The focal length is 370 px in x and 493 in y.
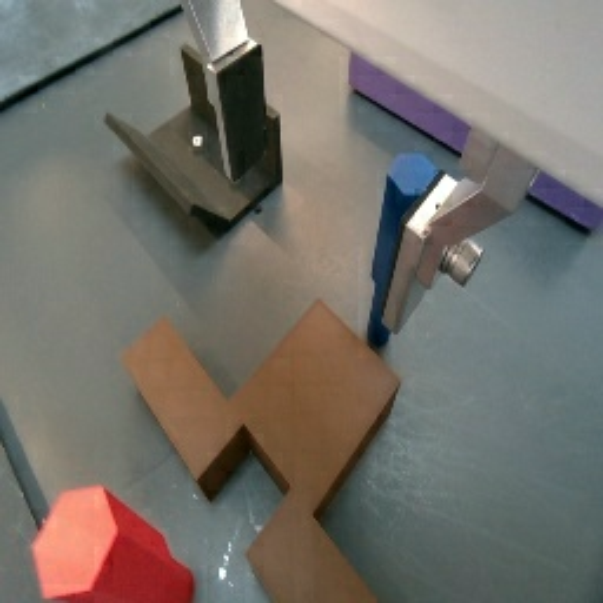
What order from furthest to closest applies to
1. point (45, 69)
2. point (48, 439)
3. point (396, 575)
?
point (45, 69) → point (48, 439) → point (396, 575)

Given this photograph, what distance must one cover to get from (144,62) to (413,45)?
418 millimetres

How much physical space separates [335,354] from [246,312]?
0.077m

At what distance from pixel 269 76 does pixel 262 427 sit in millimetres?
299

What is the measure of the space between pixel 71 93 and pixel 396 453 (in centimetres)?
40.9

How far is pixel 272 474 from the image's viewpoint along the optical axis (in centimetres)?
19.4

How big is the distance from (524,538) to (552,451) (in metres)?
0.044

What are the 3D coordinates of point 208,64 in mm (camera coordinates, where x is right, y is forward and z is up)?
(-33, 141, 69)

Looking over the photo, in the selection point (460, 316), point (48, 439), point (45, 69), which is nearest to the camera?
point (48, 439)

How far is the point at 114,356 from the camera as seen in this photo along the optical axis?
0.786 feet

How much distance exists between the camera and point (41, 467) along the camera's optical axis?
208 millimetres

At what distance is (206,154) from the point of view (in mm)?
319

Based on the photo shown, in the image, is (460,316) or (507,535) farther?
(460,316)

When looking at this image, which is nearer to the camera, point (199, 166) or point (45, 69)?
point (199, 166)

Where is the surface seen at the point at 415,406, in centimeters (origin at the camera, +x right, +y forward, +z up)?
(7.2, 21.9, -4.7)

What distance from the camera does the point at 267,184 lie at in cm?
29.9

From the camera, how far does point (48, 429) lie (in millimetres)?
218

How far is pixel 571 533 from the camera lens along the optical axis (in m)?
0.186

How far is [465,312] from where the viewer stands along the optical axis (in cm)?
24.8

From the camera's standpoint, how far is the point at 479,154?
9.5 cm

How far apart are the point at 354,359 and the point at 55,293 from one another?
0.218 meters

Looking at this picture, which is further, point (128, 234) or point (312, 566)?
point (128, 234)

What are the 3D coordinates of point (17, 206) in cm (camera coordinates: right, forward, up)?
(-23.4, 30.7, 6.0)
